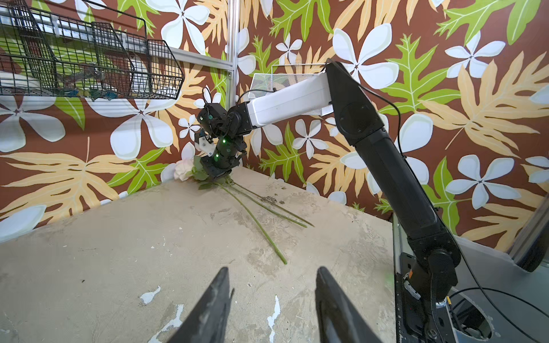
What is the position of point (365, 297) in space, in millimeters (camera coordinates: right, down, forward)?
(179, 232, 370)

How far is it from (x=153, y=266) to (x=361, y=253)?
46.3 cm

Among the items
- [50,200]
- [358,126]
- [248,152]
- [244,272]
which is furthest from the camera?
[248,152]

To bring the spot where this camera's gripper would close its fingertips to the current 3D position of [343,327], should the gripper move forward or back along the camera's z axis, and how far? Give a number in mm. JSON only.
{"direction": "back", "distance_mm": 33}

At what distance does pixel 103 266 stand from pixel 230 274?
0.236 m

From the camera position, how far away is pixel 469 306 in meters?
0.386

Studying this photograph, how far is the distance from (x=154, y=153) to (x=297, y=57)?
1.911 ft

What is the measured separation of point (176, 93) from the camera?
495 millimetres

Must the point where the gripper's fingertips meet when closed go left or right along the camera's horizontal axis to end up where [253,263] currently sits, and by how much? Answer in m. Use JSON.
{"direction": "left", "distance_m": 0.041}

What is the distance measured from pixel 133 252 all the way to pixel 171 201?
18.8 cm

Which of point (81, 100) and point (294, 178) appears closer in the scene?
point (81, 100)

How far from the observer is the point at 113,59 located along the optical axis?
482 mm

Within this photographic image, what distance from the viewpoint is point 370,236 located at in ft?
1.754

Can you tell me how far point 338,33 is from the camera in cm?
59.8

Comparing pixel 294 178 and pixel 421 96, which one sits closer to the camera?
pixel 421 96

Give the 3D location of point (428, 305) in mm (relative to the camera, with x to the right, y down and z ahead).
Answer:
(286, 234, 353)

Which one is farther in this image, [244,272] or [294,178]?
[294,178]

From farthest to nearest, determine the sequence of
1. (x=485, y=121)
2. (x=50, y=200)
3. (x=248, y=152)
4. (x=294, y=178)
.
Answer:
(x=248, y=152) → (x=294, y=178) → (x=485, y=121) → (x=50, y=200)

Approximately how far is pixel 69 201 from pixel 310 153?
73.1 centimetres

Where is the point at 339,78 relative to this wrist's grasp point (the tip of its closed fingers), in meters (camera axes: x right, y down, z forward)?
(0.107, -0.187, 0.212)

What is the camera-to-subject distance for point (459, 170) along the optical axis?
537 millimetres

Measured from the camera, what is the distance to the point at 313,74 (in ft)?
2.190

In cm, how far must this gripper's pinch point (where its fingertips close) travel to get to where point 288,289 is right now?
31.7

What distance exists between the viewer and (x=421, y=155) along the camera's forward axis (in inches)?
22.59

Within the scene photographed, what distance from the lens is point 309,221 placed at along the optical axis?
1.849 feet

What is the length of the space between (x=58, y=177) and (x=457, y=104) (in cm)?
101.3

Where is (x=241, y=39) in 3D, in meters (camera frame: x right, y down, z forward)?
(-0.131, -0.498, 0.782)
